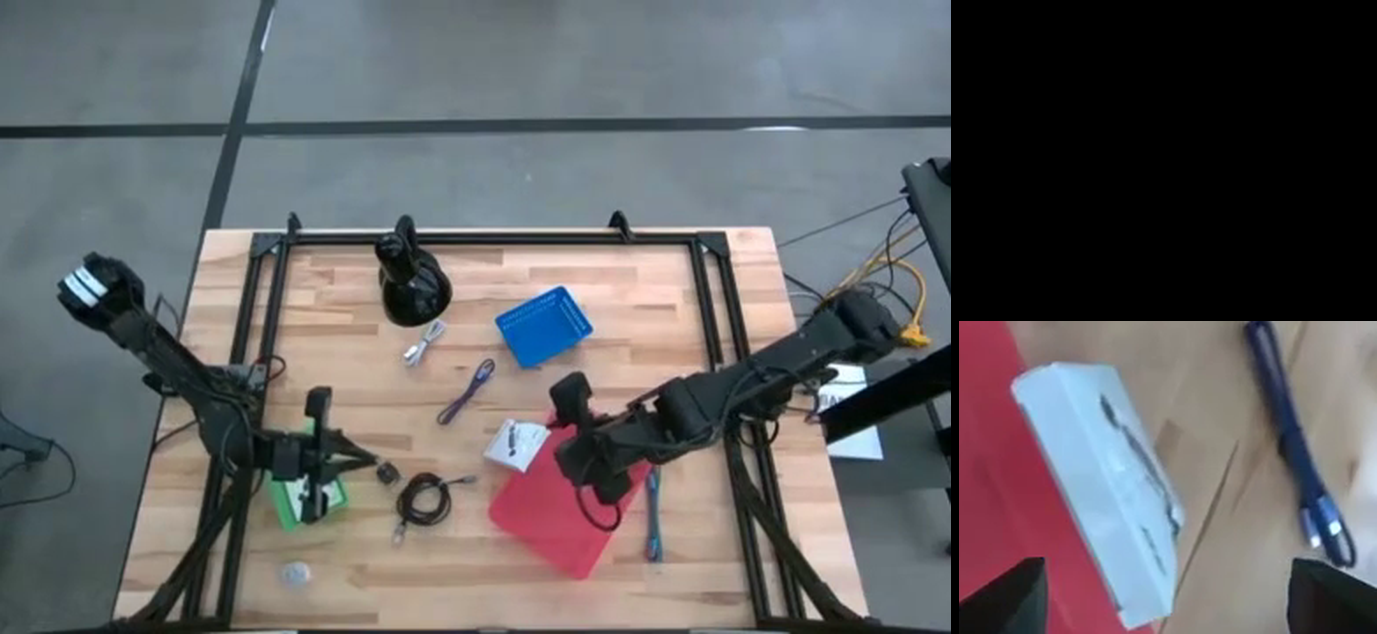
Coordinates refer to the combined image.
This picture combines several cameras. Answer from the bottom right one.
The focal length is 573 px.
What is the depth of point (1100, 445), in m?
0.17
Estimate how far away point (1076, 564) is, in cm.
26.6
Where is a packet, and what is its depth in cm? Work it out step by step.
Location: (1103, 495)
Opposite edges: (1056, 364), (1172, 607)
Size in pixels = sqrt((1172 - 1056)^2 + (607 - 364)^2) = 269 px
Real size: about 8.3 cm
Distance = focal length * real size / size in pixels = 573 * 8.3 / 269 = 17.7 cm
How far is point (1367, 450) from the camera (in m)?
0.36
